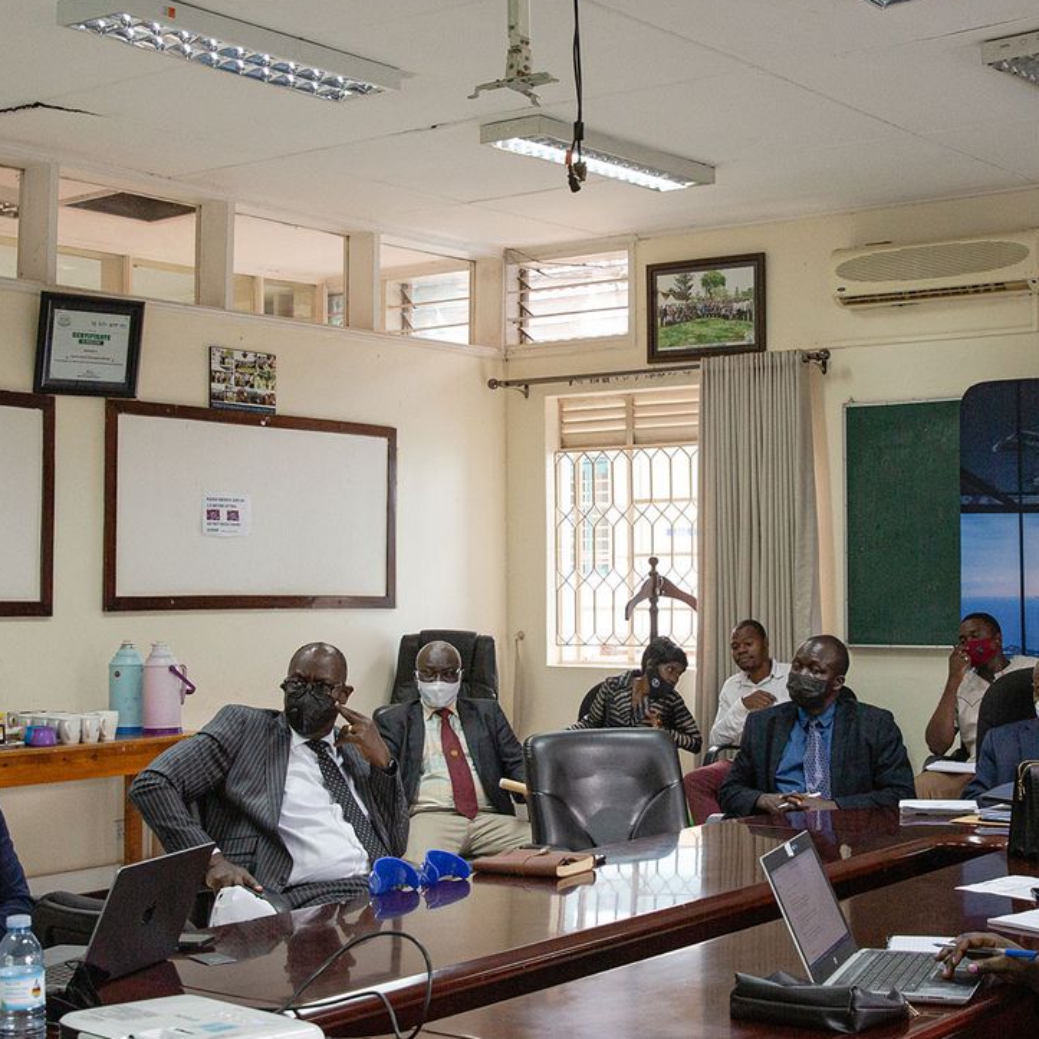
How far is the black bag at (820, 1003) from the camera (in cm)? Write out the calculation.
Edges: (730, 992), (909, 1016)
True size: about 27.7 cm
Size in the image = sqrt((909 - 730)^2 + (1016 - 992)^2) = 181 px
Focal length: about 1680 px
Distance from the camera = focal length * true size / size in the image = 1680 * 27.7 / 181 = 257.1 cm
